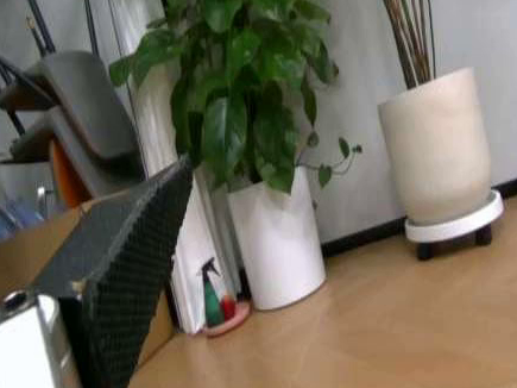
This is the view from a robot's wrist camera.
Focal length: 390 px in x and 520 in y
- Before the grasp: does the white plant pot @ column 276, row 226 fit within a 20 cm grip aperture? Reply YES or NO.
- NO.
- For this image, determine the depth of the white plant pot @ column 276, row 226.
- The depth is 1638 mm.
